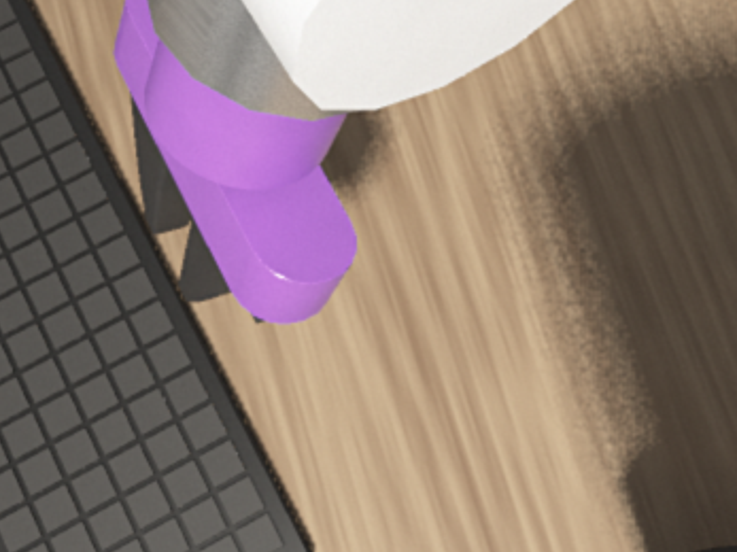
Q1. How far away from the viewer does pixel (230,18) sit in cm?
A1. Roughly 26.2 cm from the viewpoint.

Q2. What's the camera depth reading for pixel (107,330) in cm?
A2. The camera is 55.5 cm from pixel (107,330).

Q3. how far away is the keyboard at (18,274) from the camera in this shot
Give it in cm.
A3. Approximately 56.7 cm.

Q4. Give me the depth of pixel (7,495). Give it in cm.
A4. It's roughly 53.8 cm from the lens.

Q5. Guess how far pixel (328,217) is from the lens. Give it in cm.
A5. Close to 33.3 cm.

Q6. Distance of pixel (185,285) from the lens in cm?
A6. That's 39.0 cm.

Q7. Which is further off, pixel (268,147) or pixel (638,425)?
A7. My answer is pixel (638,425).

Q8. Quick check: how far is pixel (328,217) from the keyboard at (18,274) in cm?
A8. Estimated: 28.4 cm.

